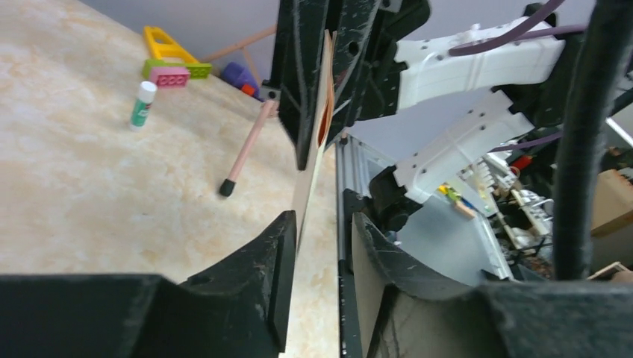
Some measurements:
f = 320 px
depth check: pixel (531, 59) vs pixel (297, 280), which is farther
pixel (297, 280)

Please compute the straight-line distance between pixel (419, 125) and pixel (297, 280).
54.9 centimetres

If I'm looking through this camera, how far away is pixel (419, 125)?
84.3 centimetres

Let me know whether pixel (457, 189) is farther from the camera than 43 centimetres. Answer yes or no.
yes

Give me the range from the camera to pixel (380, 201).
53.9 centimetres

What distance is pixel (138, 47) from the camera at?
59.8 centimetres

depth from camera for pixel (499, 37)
33.5 centimetres

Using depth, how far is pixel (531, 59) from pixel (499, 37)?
4.7 centimetres

